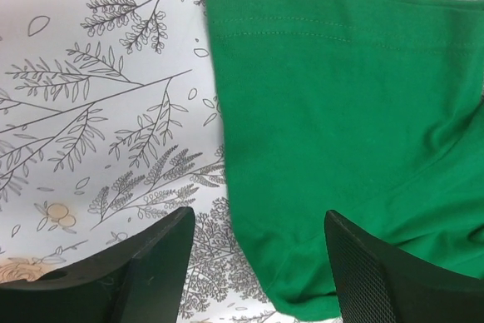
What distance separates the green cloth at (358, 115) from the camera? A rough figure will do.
Roughly 19 cm.

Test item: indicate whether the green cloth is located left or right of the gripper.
Should be right.

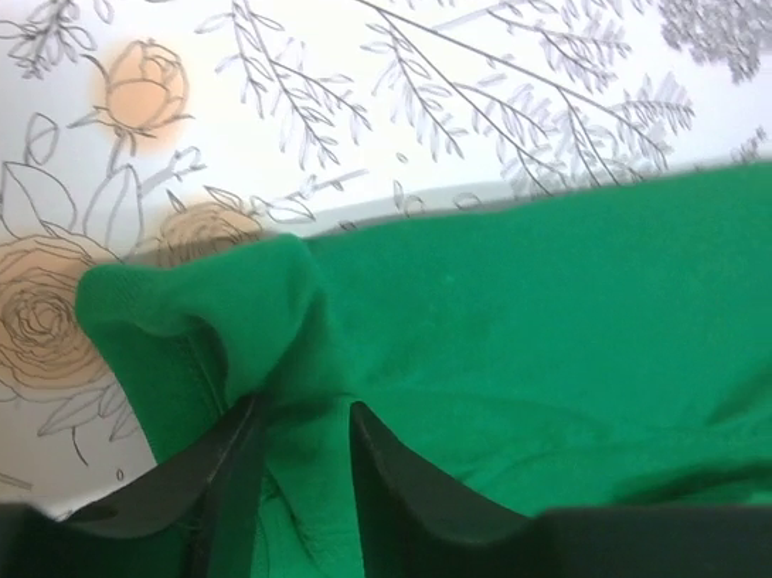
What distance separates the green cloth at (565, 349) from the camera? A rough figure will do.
Roughly 18 cm.

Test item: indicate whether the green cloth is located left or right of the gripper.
Should be right.

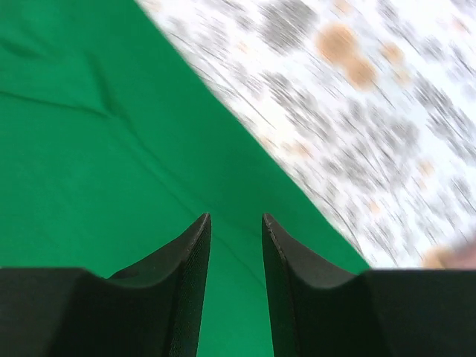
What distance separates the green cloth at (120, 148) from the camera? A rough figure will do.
Roughly 34 cm.

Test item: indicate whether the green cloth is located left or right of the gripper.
Should be left.

